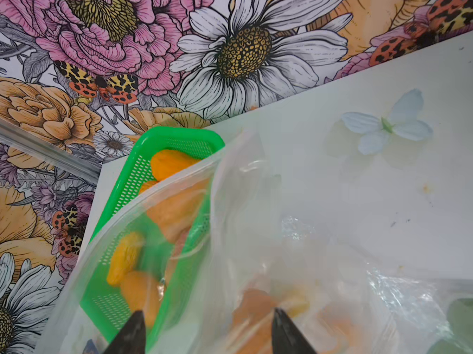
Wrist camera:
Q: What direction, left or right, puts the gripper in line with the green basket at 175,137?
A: left
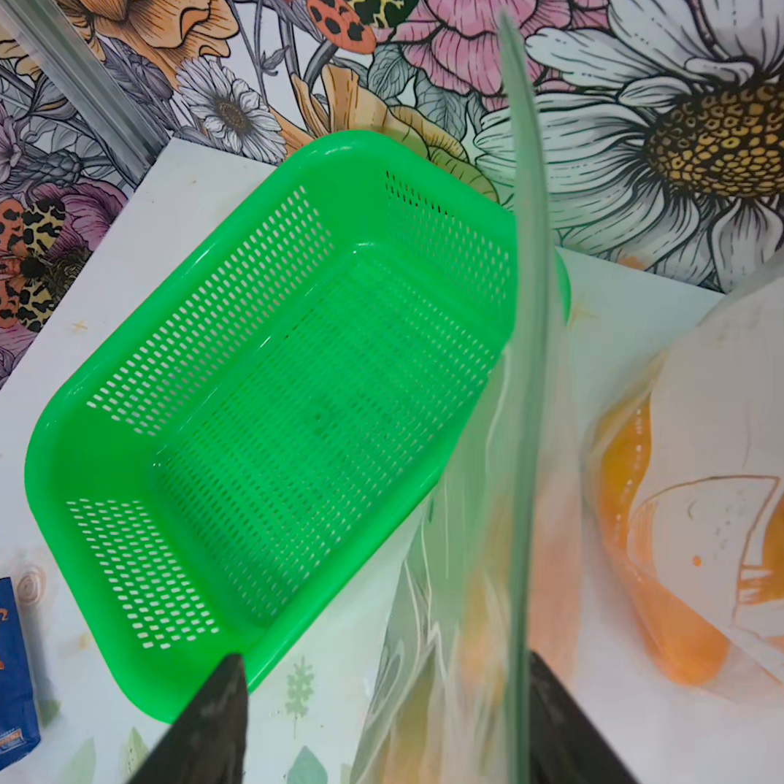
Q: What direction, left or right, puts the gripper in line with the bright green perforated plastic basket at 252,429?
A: left
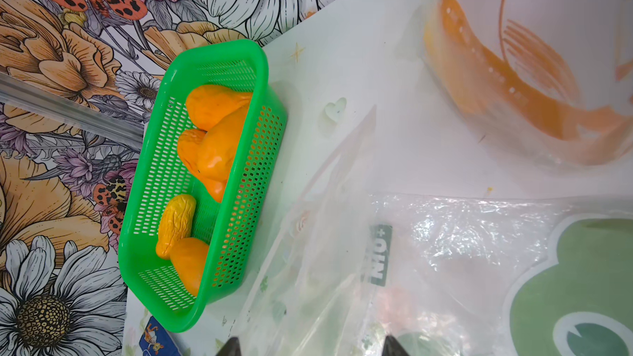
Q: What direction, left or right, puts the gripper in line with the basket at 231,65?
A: left
